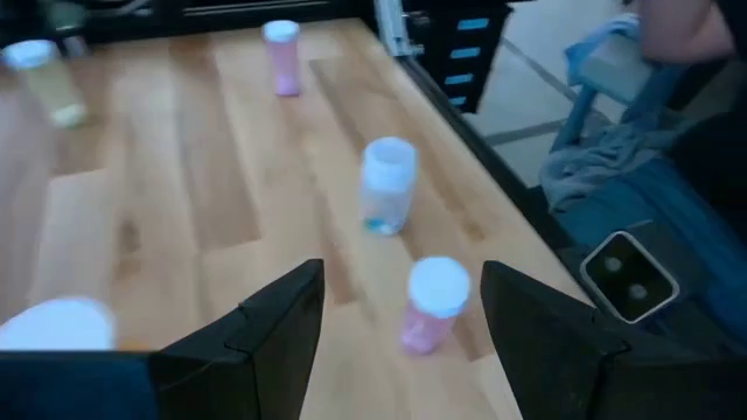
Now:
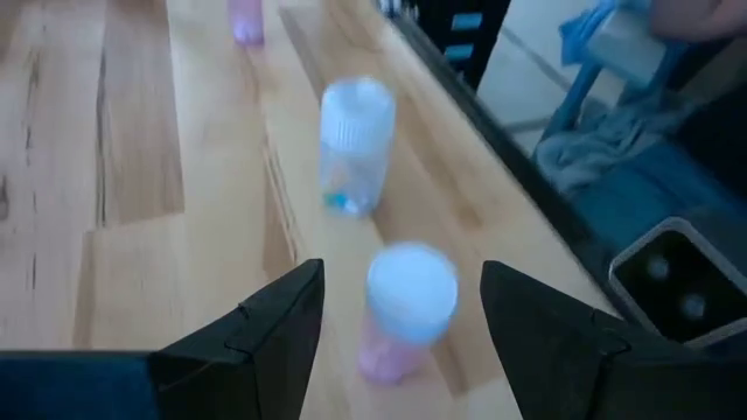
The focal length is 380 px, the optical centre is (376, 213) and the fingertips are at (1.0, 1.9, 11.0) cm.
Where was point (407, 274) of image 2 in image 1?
[435, 277]
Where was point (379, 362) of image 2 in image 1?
[416, 339]
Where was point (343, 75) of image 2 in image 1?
[366, 119]
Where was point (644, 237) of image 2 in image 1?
[603, 243]
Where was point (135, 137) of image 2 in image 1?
[214, 180]
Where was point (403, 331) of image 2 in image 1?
[431, 317]
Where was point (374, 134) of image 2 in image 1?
[401, 177]
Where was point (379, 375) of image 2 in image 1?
[417, 348]
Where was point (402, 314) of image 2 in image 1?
[430, 305]
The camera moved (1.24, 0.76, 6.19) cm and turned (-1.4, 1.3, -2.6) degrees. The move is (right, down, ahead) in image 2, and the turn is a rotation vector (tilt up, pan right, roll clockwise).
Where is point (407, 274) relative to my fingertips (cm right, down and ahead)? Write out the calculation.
Same point in image 1: (435, 277)
Lens distortion: small
Without the rotation = (435, 277) rotated by (1.4, -1.3, 2.6) degrees = (423, 270)
Parallax in x = 423 − 407 = 16 px
Pixels from centre = 423 − 376 = 47 px
Depth = (focal length × move right − pixels from centre × move ahead) ÷ parallax = (380 × 1.24 − 47 × 6.19) ÷ 16 = (471.2 − 290.93) ÷ 16 = 180.27 ÷ 16 = 11.3 cm
Right of the camera = (x − centre x) × depth ÷ focal length = (407 − 376) × 11.3 ÷ 380 = 0.9 cm
Down from the camera = (y − centre y) × depth ÷ focal length = (274 − 213) × 11.3 ÷ 380 = 1.8 cm
From the fingertips = (right, down, depth) − fingertips = (0.9, 1.8, 11.3) − (1.0, 1.9, 11.0) = (-0.1, -0.1, 0.3) cm
Would the fingertips close on that exact spot? yes
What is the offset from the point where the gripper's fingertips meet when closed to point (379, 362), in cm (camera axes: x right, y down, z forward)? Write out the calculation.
Same point in image 1: (416, 339)
Lens distortion: small
Without the rotation = (416, 339) rotated by (1.4, -1.3, 2.6) degrees = (402, 330)
Parallax in y = 330 − 362 = -32 px
Pixels from centre = 330 − 213 = 117 px
Depth = (focal length × move down − pixels from centre × move ahead) ÷ parallax = (380 × 0.76 − 117 × 6.19) ÷ (-32) = (288.8 − 724.23) ÷ (-32) = -435.43 ÷ (-32) = 13.6 cm
Right of the camera = (x − centre x) × depth ÷ focal length = (379 − 376) × 13.6 ÷ 380 = 0.1 cm
Down from the camera = (y − centre y) × depth ÷ focal length = (362 − 213) × 13.6 ÷ 380 = 5.3 cm
From the fingertips = (right, down, depth) − fingertips = (0.1, 5.3, 13.6) − (1.0, 1.9, 11.0) = (-0.9, 3.4, 2.6) cm
Would the fingertips close on that exact spot? no
